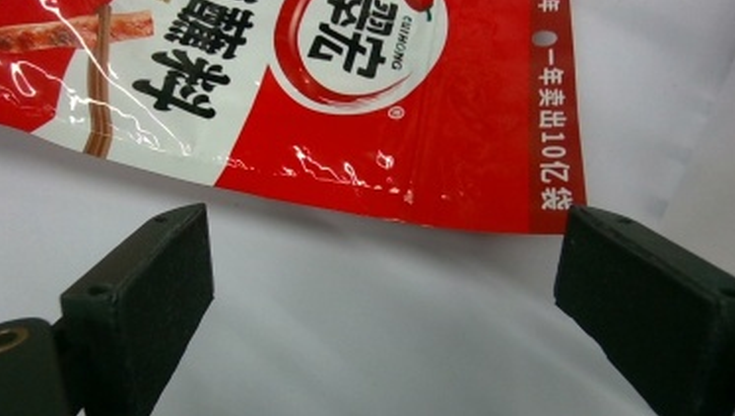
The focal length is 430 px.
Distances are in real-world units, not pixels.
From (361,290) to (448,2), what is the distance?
115mm

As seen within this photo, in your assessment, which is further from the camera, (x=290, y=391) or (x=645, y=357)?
(x=290, y=391)

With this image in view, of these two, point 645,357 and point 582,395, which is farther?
point 582,395

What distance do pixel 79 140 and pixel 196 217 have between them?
0.231ft

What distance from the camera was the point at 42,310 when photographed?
11.7 cm

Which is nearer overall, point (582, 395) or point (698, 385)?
point (698, 385)

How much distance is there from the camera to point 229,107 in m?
0.140

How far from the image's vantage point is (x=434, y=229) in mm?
134

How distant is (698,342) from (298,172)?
0.323 feet

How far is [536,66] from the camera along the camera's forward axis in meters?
0.143

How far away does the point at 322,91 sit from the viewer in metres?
0.143

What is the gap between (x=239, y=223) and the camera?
0.131 metres

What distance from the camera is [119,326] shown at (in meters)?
0.060

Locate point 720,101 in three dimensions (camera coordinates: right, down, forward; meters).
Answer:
(0.129, -0.039, 0.162)

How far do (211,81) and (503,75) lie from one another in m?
0.098

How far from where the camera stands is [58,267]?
0.401ft

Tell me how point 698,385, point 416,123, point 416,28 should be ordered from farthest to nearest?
point 416,28 → point 416,123 → point 698,385

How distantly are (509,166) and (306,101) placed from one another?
0.067 metres

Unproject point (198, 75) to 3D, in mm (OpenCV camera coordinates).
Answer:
(-58, -46, 143)

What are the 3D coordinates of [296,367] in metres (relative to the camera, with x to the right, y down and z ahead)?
(-0.019, 0.043, 0.116)

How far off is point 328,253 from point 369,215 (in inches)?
0.73

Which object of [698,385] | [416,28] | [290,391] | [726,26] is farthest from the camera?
[726,26]

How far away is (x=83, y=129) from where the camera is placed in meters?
0.126
